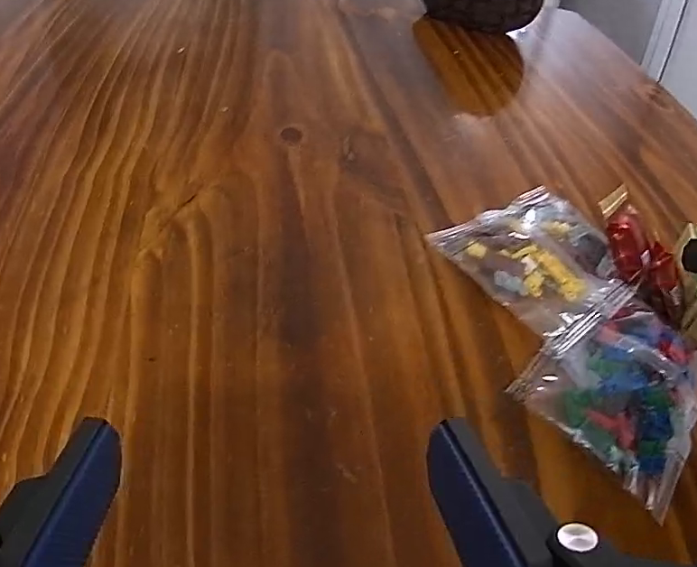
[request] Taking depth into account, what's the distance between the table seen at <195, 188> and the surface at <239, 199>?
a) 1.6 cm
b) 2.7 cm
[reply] b) 2.7 cm
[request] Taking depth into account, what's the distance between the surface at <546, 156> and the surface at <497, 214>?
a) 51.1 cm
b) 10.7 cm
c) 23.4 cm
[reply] b) 10.7 cm
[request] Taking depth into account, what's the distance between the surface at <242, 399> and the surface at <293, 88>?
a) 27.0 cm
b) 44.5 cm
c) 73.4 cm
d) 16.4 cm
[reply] a) 27.0 cm
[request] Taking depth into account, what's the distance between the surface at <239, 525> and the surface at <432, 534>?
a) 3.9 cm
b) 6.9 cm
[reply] b) 6.9 cm
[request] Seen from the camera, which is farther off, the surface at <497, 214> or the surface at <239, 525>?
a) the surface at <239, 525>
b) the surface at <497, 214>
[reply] b) the surface at <497, 214>
